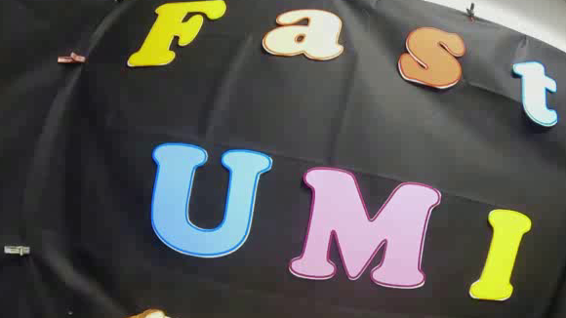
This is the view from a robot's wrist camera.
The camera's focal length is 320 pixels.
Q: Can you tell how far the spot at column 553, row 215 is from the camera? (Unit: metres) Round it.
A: roughly 0.71 metres
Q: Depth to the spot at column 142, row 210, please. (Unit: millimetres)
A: roughly 853 millimetres
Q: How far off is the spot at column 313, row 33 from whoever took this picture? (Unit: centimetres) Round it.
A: roughly 92 centimetres
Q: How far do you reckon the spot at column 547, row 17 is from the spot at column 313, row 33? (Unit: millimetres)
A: roughly 1005 millimetres
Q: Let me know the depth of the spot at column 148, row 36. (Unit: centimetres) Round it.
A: roughly 101 centimetres
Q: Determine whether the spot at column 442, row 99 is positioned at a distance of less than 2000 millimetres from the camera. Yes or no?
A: yes
